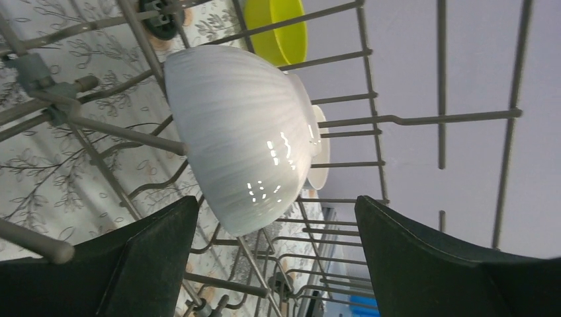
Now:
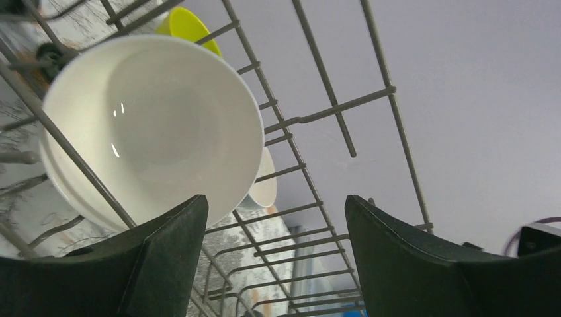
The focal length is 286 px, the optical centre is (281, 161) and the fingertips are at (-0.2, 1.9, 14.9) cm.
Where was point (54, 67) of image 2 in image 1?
[159, 16]
